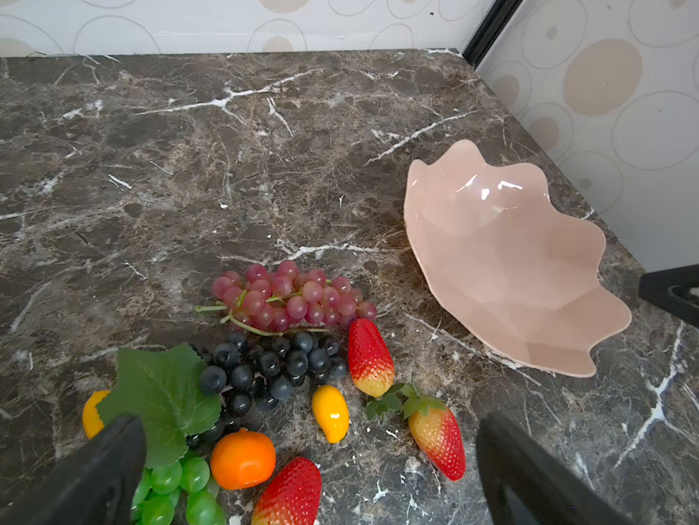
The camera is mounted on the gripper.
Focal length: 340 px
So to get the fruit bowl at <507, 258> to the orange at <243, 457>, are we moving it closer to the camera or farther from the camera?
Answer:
closer
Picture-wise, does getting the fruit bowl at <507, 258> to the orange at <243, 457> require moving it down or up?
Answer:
down
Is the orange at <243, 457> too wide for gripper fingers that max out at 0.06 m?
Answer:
no
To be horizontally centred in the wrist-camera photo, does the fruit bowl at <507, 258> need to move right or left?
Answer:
left
